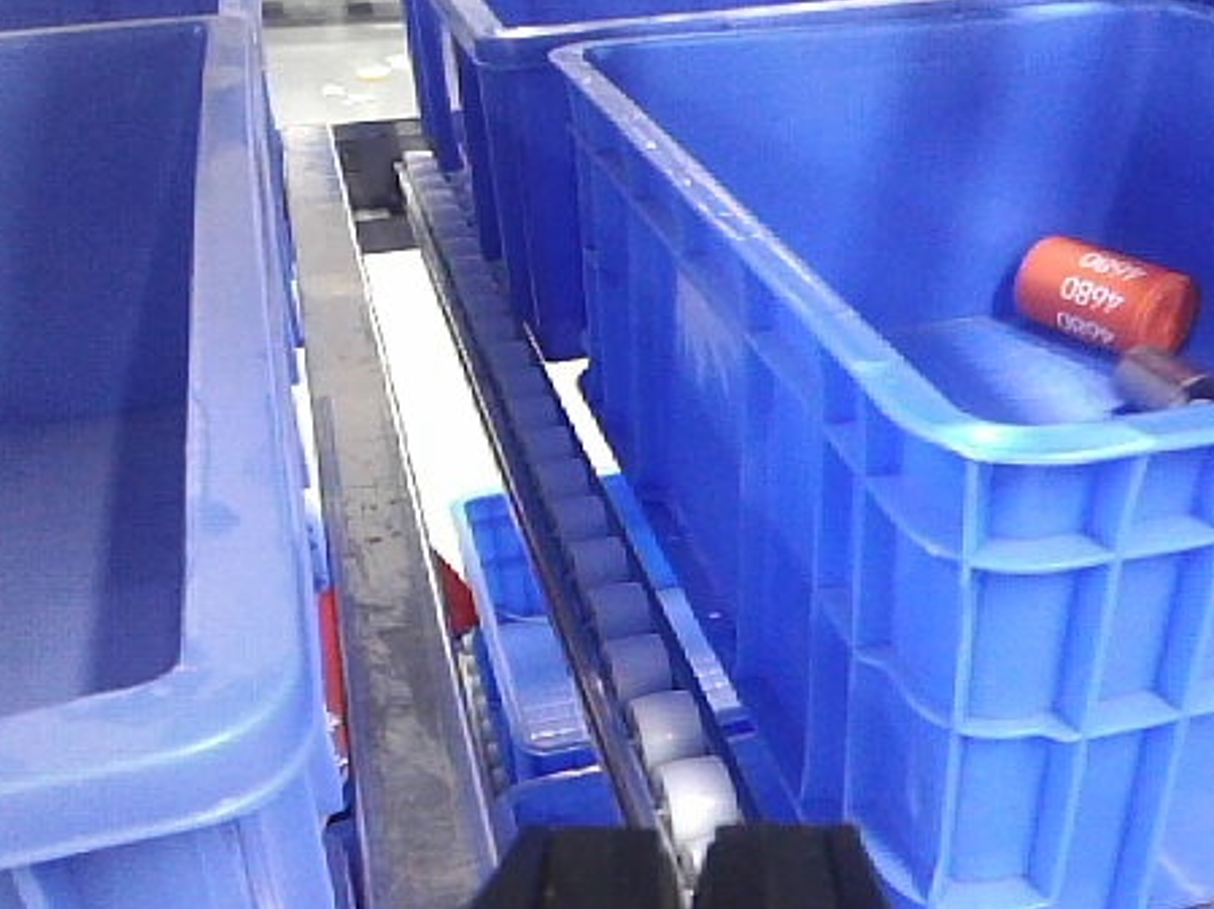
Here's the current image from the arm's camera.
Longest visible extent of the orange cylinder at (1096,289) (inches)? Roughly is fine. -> 4 in.
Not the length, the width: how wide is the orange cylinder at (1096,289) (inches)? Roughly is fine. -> The orange cylinder at (1096,289): about 2 in.
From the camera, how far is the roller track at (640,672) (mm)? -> Roughly 472 mm from the viewpoint.
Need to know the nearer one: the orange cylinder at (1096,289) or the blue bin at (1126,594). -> The blue bin is in front.
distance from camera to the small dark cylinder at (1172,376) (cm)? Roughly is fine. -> It's roughly 63 cm from the lens.
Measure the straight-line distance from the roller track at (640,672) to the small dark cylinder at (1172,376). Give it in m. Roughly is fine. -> That's roughly 0.32 m.
